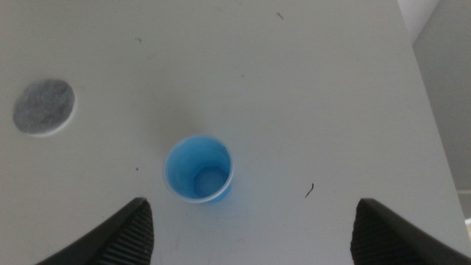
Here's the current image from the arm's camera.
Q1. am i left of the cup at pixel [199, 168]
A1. No.

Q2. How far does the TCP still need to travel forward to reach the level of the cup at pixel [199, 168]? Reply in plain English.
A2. The cup at pixel [199, 168] is 27.0 cm ahead.

